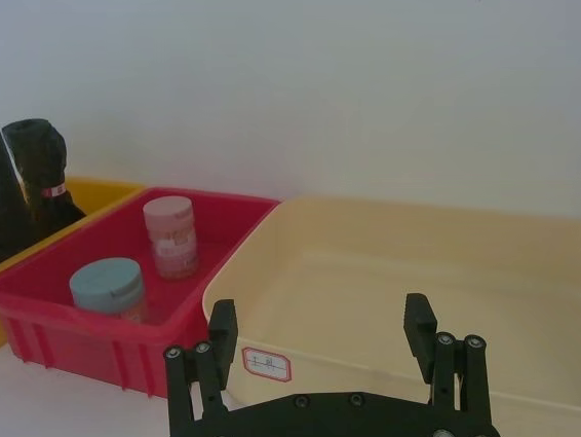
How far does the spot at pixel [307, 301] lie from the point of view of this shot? 409 millimeters.
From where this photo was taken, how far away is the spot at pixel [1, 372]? 334 millimeters.
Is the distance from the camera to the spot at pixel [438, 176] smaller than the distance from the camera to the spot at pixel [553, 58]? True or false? False.
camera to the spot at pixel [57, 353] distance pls 322 millimeters.
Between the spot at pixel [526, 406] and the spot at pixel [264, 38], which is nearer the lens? The spot at pixel [526, 406].
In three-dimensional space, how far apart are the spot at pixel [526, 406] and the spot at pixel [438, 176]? 282 millimeters.
